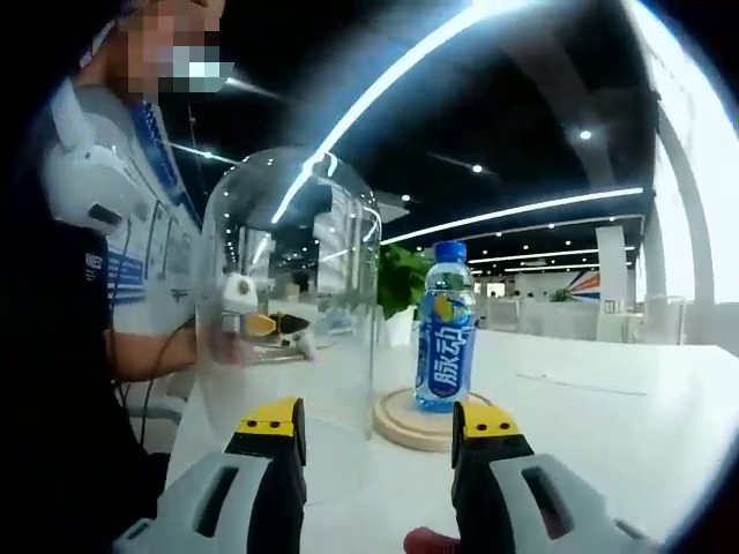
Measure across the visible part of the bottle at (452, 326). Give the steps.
Real span: about 6.4 cm
Edges: (420, 325), (475, 328)
Span in pixels = sqrt((475 - 420)^2 + (328 - 325)^2) = 55 px
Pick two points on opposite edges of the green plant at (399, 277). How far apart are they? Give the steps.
Real span: about 19.8 cm
Edges: (390, 316), (407, 250)
Span in pixels = sqrt((407 - 390)^2 + (316 - 250)^2) = 68 px
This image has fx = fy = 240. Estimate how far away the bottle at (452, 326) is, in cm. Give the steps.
Depth = focal length * real span / span in pixels = 240 * 6.4 / 55 = 27.9 cm
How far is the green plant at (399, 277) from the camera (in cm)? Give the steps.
Depth = focal length * real span / span in pixels = 240 * 19.8 / 68 = 69.9 cm
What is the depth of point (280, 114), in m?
2.118
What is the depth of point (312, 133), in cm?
247.5
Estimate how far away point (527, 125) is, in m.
1.929
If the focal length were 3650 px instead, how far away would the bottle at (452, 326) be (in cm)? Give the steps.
Depth = focal length * real span / span in pixels = 3650 * 6.4 / 55 = 424.7 cm
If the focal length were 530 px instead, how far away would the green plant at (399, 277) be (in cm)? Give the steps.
Depth = focal length * real span / span in pixels = 530 * 19.8 / 68 = 154.3 cm
